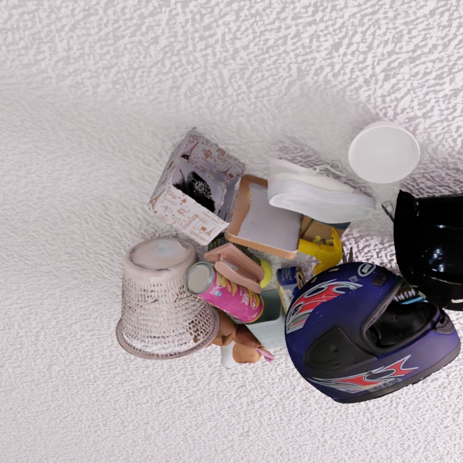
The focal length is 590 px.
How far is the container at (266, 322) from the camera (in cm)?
134.6
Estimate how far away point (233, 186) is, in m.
1.01
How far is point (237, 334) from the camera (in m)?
1.33
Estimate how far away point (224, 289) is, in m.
1.19
